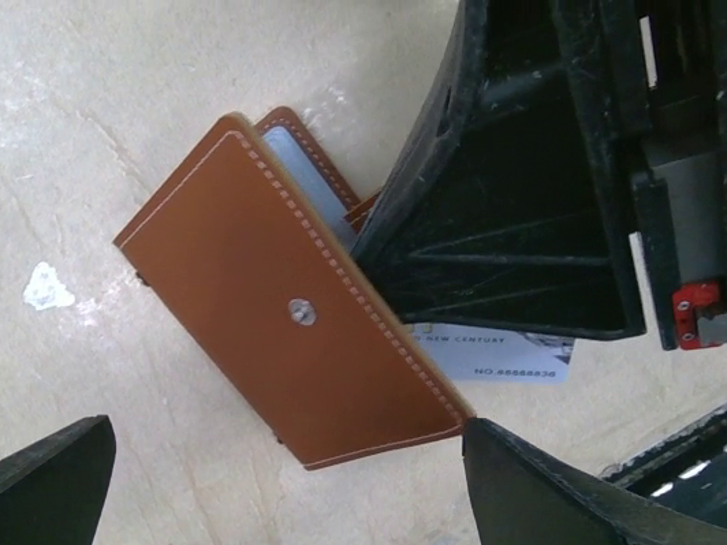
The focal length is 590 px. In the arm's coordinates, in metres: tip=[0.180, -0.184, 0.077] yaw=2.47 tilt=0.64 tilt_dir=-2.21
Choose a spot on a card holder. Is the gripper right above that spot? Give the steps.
Card holder: at (275, 321)
Where the gripper would land: (292, 385)
Gap right in the picture ≈ -0.005 m
Gap up in the picture ≈ 0.022 m
Picture right, in the arm's axes = (cos(yaw), sin(yaw)) = (cos(2.47), sin(2.47)) = (-0.783, 0.622)
Picture up, in the arm's axes = (-sin(yaw), cos(yaw)) = (-0.622, -0.783)
Move = gap right · picture right + gap up · picture up = -0.005 · (-0.783, 0.622) + 0.022 · (-0.622, -0.783) = (-0.010, -0.020) m
New position = tip + move = (0.180, -0.184) + (-0.010, -0.020) = (0.170, -0.204) m
Length of the move = √((-0.010)² + (-0.020)²) = 0.022 m
Lined up (within 0.02 m)? 0.022 ≥ 0.02, so no
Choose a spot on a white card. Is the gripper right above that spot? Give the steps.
White card: at (500, 353)
Where the gripper would land: (292, 385)
Gap right in the picture ≈ 0.067 m
Gap up in the picture ≈ 0.010 m
Picture right, in the arm's axes = (cos(yaw), sin(yaw)) = (cos(2.47), sin(2.47)) = (-0.783, 0.622)
Picture up, in the arm's axes = (-sin(yaw), cos(yaw)) = (-0.622, -0.783)
Move = gap right · picture right + gap up · picture up = 0.067 · (-0.783, 0.622) + 0.010 · (-0.622, -0.783) = (-0.059, 0.034) m
New position = tip + move = (0.180, -0.184) + (-0.059, 0.034) = (0.121, -0.150) m
Length of the move = √((-0.059)² + 0.034²) = 0.068 m
Lined up (within 0.02 m)? 0.068 ≥ 0.02, so no
